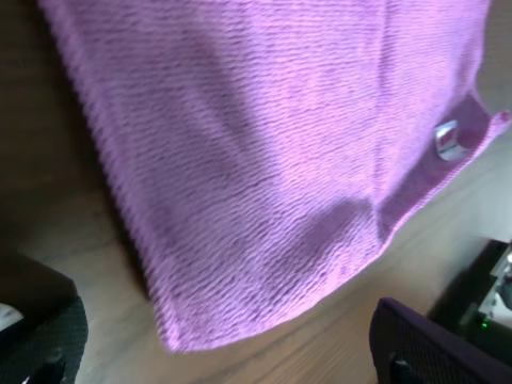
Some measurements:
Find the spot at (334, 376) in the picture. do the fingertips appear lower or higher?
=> higher
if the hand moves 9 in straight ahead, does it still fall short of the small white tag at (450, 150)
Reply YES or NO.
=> NO
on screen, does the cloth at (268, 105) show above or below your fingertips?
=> above
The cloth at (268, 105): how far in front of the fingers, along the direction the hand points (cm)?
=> 5.4
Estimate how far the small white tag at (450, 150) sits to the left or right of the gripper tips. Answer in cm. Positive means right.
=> +15.5
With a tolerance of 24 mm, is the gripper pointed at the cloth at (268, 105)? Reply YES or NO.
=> NO
